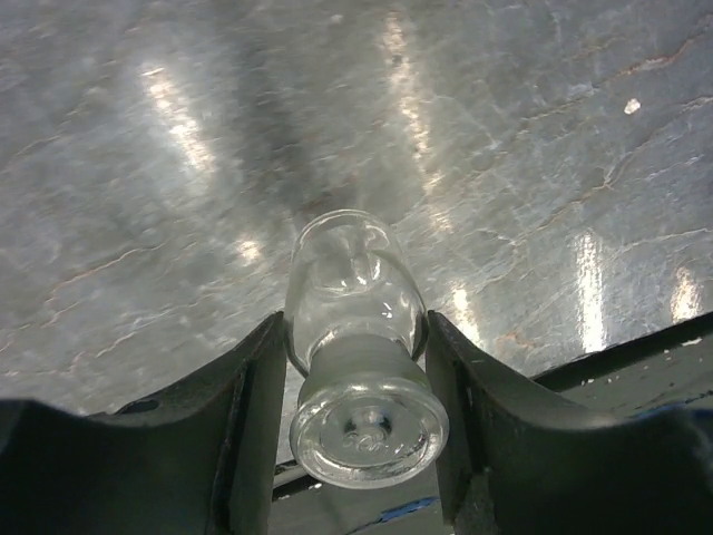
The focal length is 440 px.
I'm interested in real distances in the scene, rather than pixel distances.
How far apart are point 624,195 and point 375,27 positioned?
14.8cm

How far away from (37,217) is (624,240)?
0.273 m

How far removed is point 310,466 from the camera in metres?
0.104

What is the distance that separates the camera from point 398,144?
0.181 meters

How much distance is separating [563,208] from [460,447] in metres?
0.161

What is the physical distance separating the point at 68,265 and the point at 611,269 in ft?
0.873

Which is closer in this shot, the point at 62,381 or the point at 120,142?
the point at 120,142

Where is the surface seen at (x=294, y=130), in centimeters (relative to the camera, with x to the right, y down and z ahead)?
(-2.7, -5.4, 17.1)

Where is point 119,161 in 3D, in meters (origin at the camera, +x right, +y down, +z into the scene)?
(-0.092, -0.041, 0.164)

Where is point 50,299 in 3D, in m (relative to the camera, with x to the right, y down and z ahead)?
(-0.134, 0.013, 0.186)

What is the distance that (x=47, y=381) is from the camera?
0.206 m

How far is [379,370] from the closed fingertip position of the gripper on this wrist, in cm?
5.1

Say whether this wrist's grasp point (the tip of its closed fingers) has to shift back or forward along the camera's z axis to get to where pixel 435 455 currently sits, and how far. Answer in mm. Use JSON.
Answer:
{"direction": "back", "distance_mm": 43}

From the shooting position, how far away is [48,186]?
163 mm

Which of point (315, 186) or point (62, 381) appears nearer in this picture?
point (315, 186)

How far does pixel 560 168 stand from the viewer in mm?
202

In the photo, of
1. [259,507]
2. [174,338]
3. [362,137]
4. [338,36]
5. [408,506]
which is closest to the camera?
[259,507]

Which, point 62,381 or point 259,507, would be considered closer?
point 259,507

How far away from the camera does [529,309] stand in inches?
9.55

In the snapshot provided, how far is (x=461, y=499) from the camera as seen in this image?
0.089 m

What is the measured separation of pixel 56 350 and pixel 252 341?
14.1cm

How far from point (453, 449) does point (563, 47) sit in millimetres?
162

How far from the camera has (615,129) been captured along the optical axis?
0.647 ft

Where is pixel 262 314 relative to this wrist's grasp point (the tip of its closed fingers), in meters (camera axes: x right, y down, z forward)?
(-0.047, 0.003, 0.061)

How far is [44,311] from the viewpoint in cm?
18.8

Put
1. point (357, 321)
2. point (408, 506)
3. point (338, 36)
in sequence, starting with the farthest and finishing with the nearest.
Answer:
point (408, 506) → point (338, 36) → point (357, 321)

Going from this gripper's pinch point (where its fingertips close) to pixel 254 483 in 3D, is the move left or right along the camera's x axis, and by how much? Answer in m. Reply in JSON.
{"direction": "left", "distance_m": 0.022}
